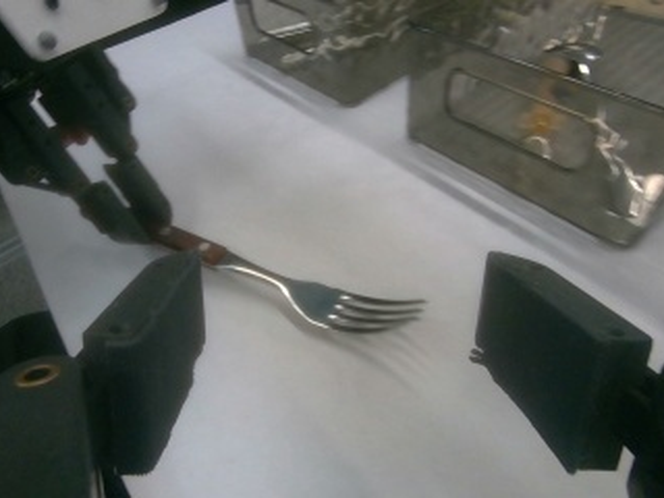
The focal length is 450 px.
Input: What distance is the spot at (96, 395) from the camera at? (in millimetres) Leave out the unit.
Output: 64
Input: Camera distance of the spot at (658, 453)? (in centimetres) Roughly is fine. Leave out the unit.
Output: 6
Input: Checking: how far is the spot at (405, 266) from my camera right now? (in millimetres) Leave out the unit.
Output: 240
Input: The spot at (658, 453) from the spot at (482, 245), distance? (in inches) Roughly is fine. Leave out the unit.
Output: 7
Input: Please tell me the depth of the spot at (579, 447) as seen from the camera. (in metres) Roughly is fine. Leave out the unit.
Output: 0.07
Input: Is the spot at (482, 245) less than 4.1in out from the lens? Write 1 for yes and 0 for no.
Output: 0
